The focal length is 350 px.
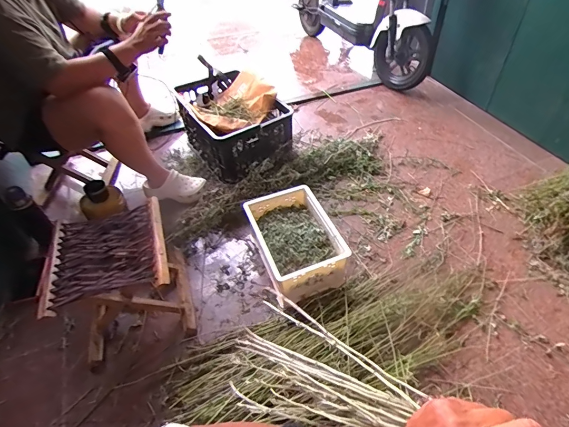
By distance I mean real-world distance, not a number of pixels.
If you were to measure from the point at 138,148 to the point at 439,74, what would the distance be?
6.536ft

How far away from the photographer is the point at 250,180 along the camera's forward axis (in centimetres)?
142.5

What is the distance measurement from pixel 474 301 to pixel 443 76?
1801mm

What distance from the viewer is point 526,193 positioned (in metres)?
1.423

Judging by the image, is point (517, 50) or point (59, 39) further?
point (517, 50)

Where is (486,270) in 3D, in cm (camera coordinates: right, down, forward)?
(71.2, 19.9, 118.7)

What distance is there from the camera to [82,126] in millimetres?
1275

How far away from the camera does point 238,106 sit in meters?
1.575

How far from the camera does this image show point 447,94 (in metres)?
2.224

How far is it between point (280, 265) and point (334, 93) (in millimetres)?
1469

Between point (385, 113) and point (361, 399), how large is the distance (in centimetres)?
196.6

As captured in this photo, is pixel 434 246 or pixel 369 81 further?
pixel 369 81

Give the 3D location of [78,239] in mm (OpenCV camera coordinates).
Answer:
(-557, 70, 1014)

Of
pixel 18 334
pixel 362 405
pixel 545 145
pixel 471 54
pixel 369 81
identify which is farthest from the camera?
pixel 369 81

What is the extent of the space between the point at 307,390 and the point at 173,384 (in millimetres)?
744

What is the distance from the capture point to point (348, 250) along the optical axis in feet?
3.526

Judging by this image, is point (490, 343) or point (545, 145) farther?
point (545, 145)

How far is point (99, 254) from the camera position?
0.977 metres

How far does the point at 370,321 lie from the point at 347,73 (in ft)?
6.307

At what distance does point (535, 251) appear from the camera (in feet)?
4.034

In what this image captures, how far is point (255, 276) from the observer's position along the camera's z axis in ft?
4.129

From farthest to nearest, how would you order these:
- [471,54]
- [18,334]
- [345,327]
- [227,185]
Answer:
[471,54] → [227,185] → [18,334] → [345,327]

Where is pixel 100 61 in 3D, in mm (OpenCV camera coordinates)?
(-558, -465, 1134)
